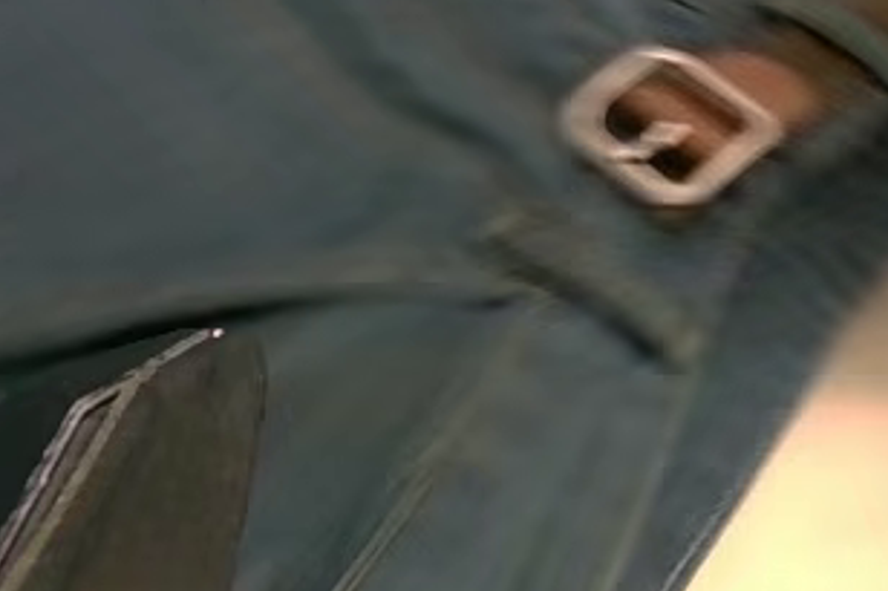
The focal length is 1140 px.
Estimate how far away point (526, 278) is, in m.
0.242
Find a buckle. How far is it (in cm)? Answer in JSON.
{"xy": [650, 157], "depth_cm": 27.8}
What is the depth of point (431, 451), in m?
0.207
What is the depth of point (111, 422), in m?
0.071
